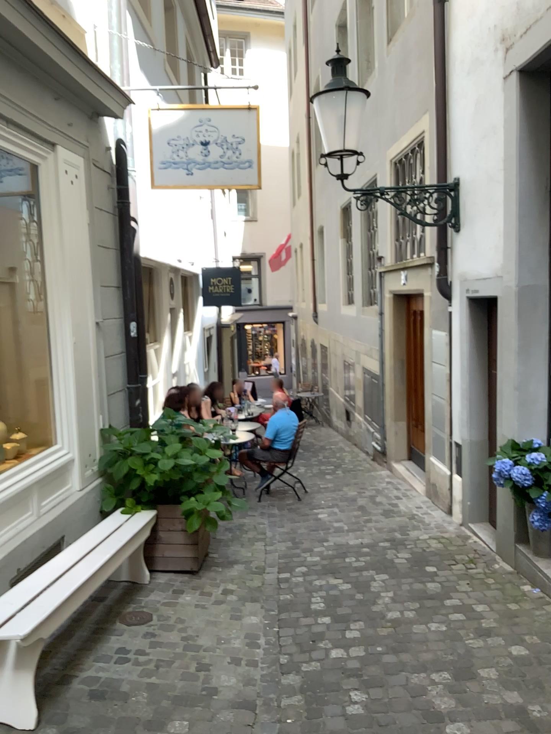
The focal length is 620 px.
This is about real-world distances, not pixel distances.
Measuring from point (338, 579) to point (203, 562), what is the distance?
1.02 m

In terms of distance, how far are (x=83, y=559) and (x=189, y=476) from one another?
147cm

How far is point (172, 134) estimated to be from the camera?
4.62 m

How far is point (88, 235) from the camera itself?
435 centimetres

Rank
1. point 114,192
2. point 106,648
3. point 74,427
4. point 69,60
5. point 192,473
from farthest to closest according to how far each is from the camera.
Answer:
point 114,192 → point 192,473 → point 74,427 → point 69,60 → point 106,648

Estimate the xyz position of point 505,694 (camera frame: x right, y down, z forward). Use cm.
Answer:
(102, 147, 274)

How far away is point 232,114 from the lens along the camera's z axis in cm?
462

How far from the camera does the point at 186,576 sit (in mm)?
4348

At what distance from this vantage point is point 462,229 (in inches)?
193

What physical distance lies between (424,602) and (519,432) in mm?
1343

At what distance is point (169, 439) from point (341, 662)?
206 cm

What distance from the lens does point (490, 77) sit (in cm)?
428

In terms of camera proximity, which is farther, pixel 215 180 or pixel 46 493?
pixel 215 180

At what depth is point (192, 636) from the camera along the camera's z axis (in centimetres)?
345

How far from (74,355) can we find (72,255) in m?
0.67

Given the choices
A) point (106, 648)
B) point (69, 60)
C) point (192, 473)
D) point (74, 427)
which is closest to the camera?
point (106, 648)

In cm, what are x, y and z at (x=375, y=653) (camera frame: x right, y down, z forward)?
(51, 149, 318)

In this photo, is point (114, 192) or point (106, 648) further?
point (114, 192)

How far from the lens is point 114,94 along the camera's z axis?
13.9 feet

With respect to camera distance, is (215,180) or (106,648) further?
(215,180)

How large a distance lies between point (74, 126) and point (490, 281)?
3100mm

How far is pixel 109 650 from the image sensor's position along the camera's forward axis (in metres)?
3.24

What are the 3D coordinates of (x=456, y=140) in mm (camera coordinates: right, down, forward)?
(1451, -1813, 4977)
